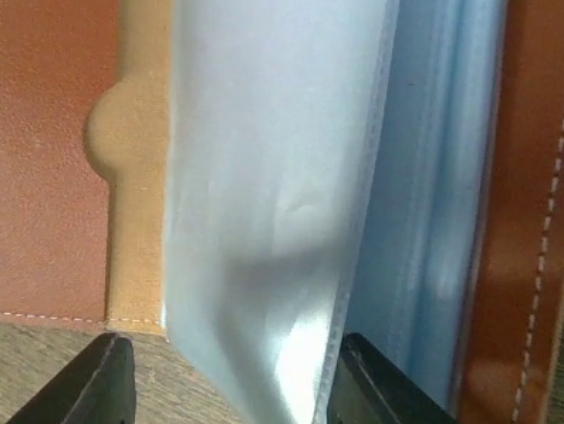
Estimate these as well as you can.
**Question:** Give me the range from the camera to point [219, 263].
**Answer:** roughly 10.6cm

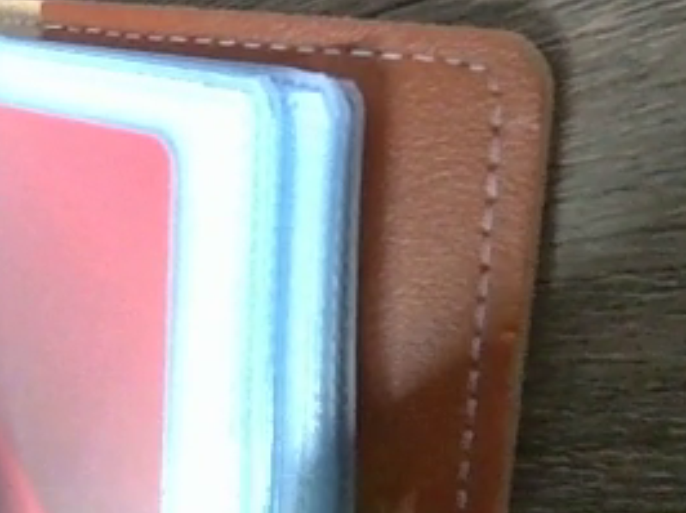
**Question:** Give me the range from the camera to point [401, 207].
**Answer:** roughly 9.0cm

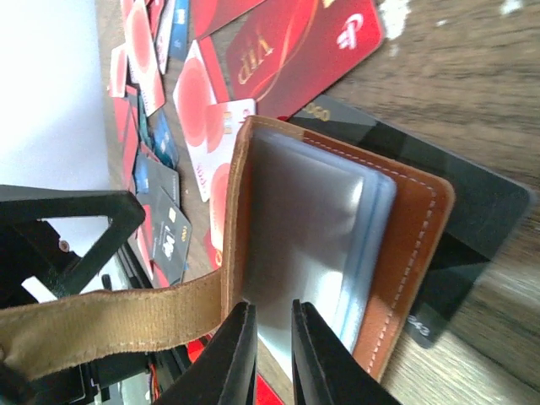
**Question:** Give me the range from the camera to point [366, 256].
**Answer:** roughly 9.6cm

